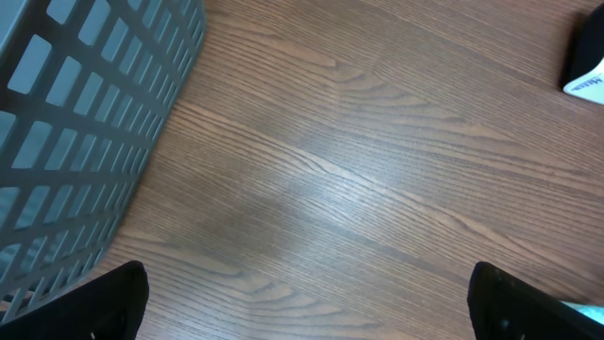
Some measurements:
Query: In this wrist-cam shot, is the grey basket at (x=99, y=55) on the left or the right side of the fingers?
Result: left
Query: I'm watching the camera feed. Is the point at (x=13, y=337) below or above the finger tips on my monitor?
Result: below
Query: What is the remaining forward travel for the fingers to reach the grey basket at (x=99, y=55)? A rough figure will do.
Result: 0.12 m
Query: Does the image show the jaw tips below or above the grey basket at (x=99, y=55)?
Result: below
